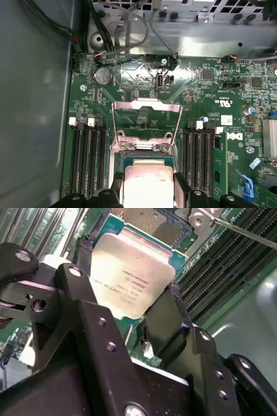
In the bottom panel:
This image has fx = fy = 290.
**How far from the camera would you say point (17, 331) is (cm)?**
Along the camera's viewing axis, point (17, 331) is 22.2 centimetres out.

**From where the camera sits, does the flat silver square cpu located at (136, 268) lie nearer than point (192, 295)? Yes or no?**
Yes.

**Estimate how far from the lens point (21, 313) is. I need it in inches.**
Looking through the camera, point (21, 313) is about 4.0 inches away.

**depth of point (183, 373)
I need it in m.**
The depth of point (183, 373) is 0.107 metres.

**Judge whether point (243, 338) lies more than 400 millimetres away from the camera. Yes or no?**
No.

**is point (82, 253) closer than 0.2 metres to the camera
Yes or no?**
Yes.

